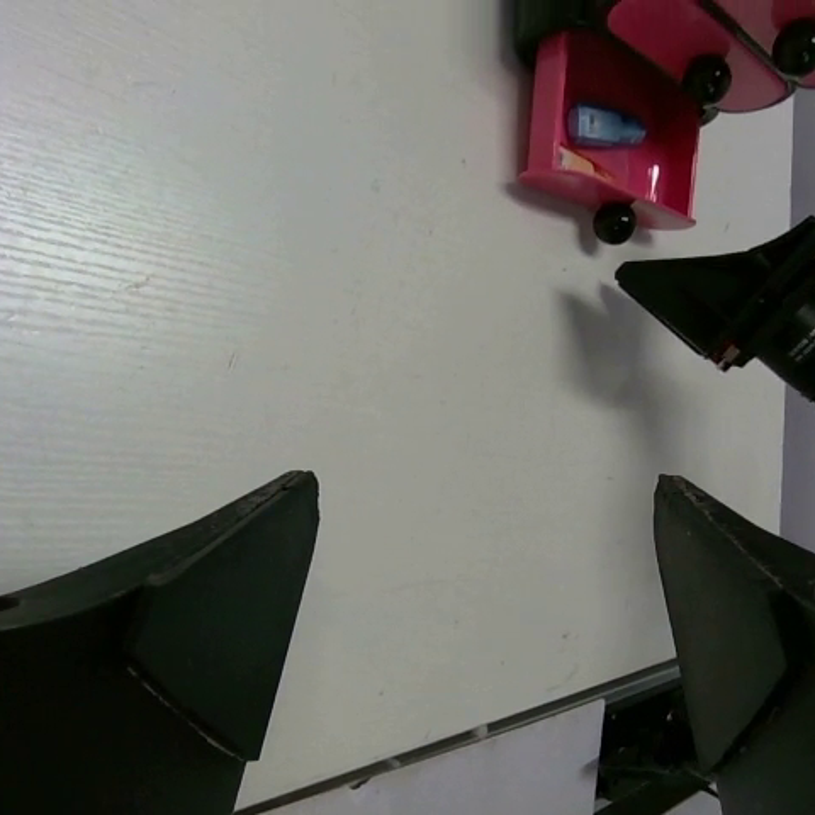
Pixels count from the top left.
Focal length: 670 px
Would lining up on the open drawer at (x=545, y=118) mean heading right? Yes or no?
Yes.
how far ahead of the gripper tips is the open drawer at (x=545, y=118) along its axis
~0.318 meters.
